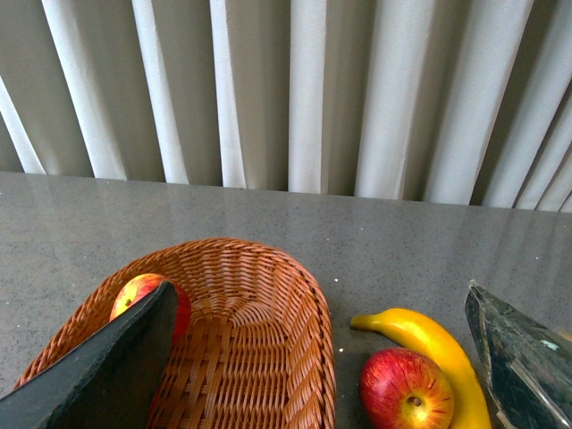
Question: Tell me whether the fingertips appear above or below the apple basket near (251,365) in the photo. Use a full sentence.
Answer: The fingertips appear above the apple basket near (251,365) in the photo.

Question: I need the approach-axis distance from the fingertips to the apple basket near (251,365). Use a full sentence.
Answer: In the pointing direction, the distance still to close between the jaws and the apple basket is 153 millimetres.

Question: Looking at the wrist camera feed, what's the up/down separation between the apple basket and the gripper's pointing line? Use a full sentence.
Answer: From the hand camera's perspective, the apple basket is offset from the gripper centerline by 228 millimetres down.

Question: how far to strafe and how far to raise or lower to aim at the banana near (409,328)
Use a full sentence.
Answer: The lateral and vertical move bringing the gripper in line with the banana near (409,328) is 121 millimetres to the right and 213 millimetres down.

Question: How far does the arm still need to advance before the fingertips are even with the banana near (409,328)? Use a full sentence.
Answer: The banana near (409,328) lies ahead of the gripper tips, along the gripper axis, by 186 millimetres.

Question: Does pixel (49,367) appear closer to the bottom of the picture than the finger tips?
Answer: Yes.

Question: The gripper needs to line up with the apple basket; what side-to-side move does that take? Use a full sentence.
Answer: The sideways correction needed to align the end effector with the apple basket is 42 millimetres to the left.

